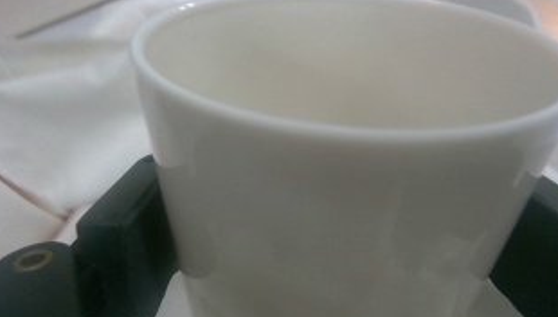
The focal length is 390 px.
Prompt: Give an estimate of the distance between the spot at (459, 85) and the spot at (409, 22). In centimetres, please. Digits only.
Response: 1.7

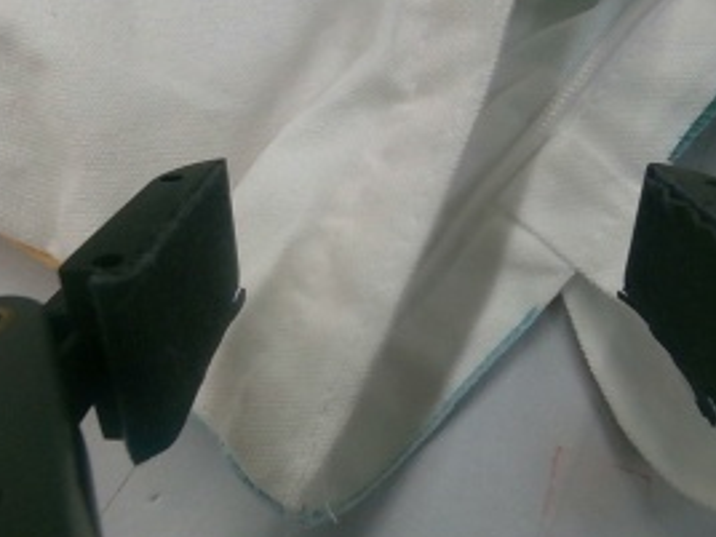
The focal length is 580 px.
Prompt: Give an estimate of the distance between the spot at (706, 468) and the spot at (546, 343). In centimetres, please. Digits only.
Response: 4.8

